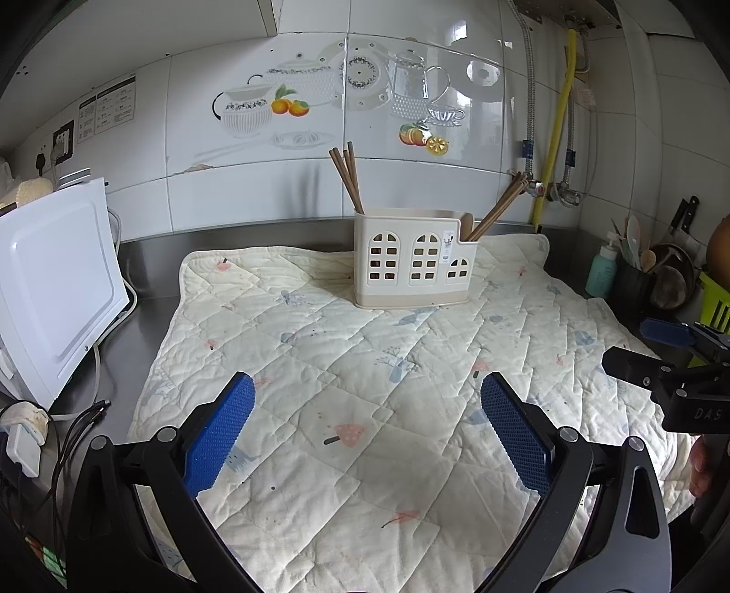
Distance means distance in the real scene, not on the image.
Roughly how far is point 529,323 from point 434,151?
0.351 meters

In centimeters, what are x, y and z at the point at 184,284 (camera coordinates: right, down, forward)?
(-33.3, -1.8, 43.1)

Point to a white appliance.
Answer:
(54, 283)

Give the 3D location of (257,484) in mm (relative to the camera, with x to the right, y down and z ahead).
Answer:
(-87, 149, 172)

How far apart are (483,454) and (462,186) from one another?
481 millimetres

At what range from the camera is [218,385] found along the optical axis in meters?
0.263

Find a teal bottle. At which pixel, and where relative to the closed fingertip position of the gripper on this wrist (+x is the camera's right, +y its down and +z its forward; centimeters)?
(602, 269), offset (53.9, -9.2, 35.0)

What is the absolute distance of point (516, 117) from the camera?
458 mm

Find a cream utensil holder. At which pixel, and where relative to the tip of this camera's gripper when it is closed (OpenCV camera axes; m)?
[413, 257], offset (0.065, -0.089, 0.269)

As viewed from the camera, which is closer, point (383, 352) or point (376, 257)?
point (383, 352)

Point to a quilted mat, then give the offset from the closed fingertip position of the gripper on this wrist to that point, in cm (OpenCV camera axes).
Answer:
(365, 373), offset (-0.3, 5.2, 16.9)

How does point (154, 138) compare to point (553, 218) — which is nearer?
point (154, 138)

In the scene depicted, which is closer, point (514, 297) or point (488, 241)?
point (514, 297)

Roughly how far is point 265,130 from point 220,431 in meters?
0.471

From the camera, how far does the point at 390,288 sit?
41.9 centimetres

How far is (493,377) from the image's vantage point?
9.6 centimetres

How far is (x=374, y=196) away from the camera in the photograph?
1.611 feet

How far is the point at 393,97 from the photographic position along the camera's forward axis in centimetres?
40.9

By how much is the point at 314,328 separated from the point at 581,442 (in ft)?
1.134

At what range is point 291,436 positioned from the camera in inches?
8.64

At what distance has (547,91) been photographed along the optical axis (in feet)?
1.415
